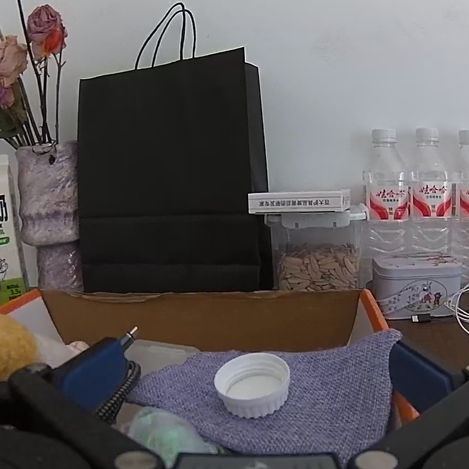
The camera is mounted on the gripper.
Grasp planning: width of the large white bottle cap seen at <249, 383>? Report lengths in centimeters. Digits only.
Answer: 3.9
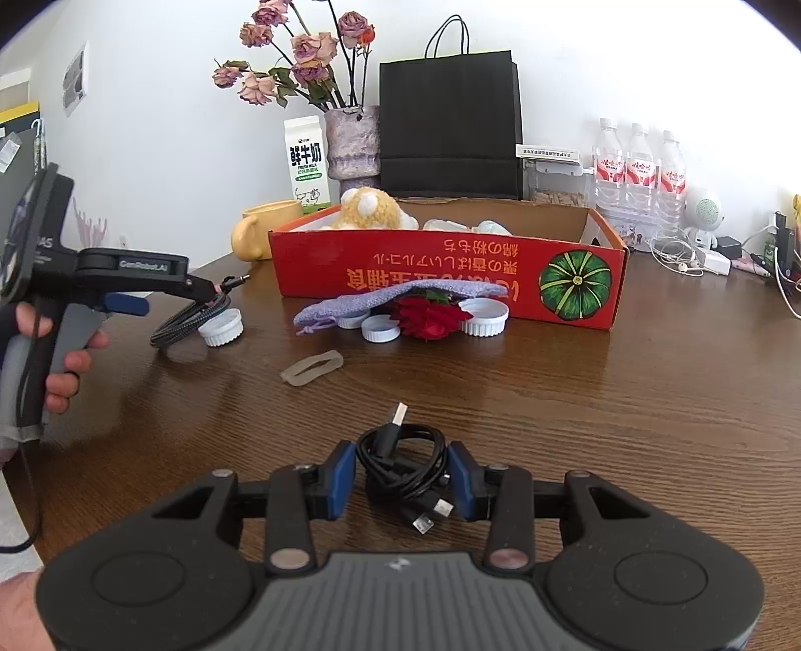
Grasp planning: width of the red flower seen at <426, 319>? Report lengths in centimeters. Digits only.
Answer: 2.8
